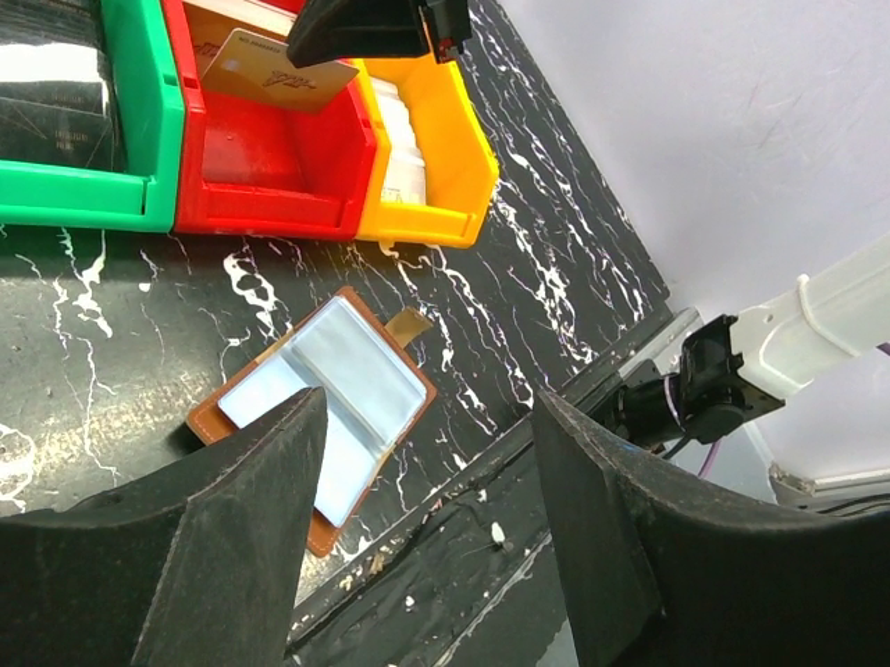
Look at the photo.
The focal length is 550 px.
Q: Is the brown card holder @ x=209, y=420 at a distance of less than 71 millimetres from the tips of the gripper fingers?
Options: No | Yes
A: No
